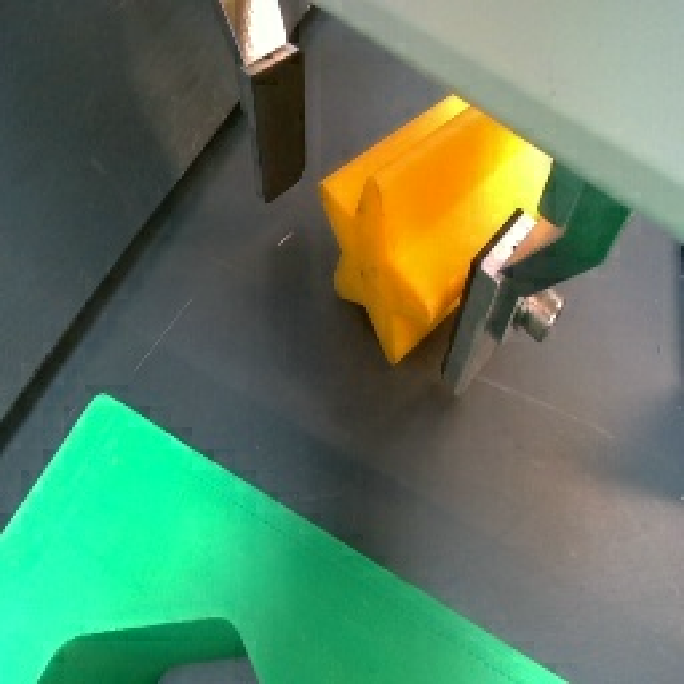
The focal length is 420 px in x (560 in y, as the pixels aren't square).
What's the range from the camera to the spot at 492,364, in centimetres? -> 15.1 centimetres.
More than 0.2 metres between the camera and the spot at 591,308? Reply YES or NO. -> NO.
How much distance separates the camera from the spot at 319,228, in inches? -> 7.1 inches.
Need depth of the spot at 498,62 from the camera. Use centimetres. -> 6.3 centimetres.
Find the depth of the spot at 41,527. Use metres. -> 0.076 metres.
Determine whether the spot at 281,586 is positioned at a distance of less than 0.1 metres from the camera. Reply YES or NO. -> YES.
